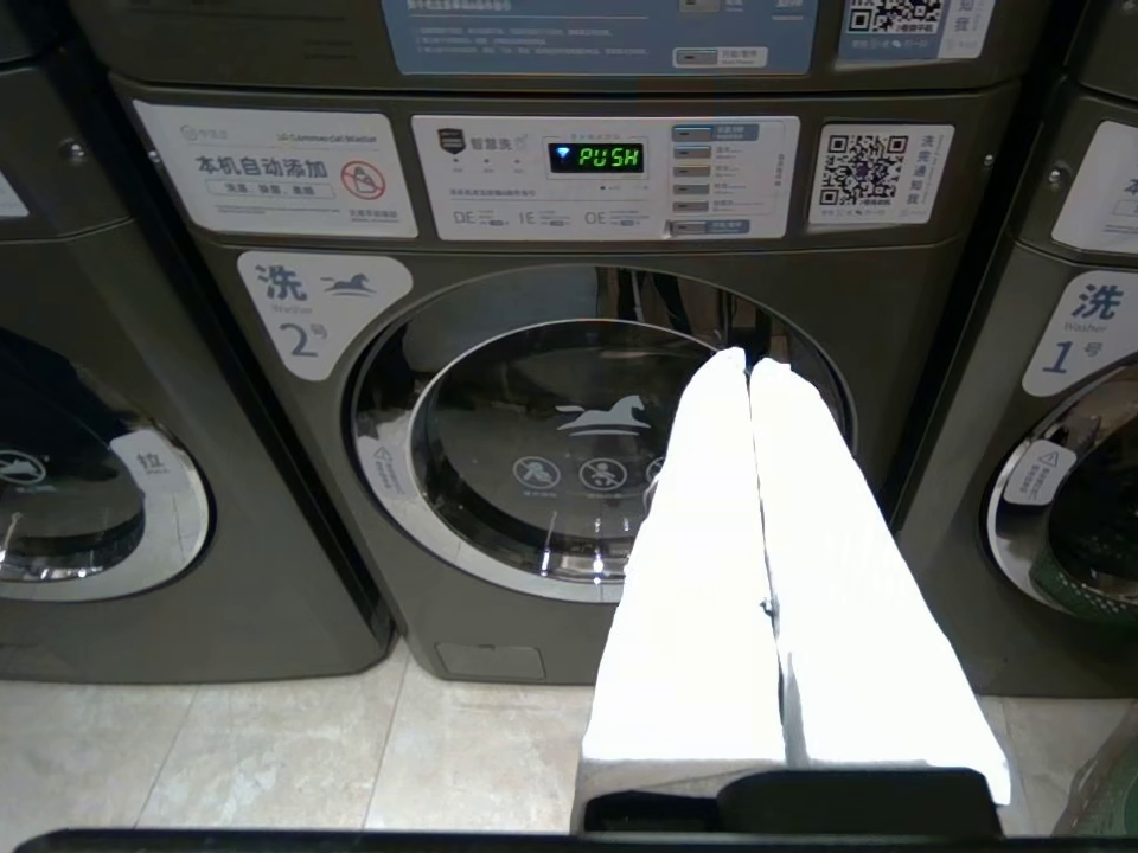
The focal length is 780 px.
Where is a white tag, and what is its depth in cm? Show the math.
Location: (277, 170)
Edge pixels: (164, 165), (403, 177)
Apparent size = √((403 − 164)² + (177 − 165)²) = 239 px
True size ≈ 18.1 cm
Depth = focal length × true size ÷ apparent size = 780 × 18.1 ÷ 239 = 59.1 cm
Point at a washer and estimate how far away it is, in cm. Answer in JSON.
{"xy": [125, 558], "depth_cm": 95.7}
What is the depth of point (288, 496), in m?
0.938
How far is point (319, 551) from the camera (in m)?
1.028
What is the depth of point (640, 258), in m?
0.641
